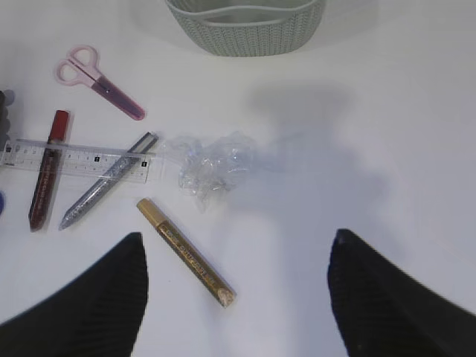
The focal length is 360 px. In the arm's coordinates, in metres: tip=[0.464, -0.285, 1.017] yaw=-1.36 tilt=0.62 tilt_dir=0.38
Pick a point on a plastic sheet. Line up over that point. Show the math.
Plastic sheet: at (209, 164)
Going straight down, the gripper lands at: (261, 233)
Gap right in the image ≈ -0.052 m
Gap up in the image ≈ 0.069 m
Image right, in the arm's axes = (cos(yaw), sin(yaw)) = (cos(-1.36), sin(-1.36)) = (0.209, -0.978)
Image up, in the arm's axes = (-sin(yaw), cos(yaw)) = (0.978, 0.209)
Move = gap right * image right + gap up * image up = -0.052 * (0.209, -0.978) + 0.069 * (0.978, 0.209) = (0.057, 0.065) m
Target = tip + move = (0.464, -0.285) + (0.057, 0.065) = (0.521, -0.220) m
Distance to move = sqrt(0.057^2 + 0.065^2) = 0.086 m
Lined up before the move (within 0.02 m)? 0.086 >= 0.02, so no
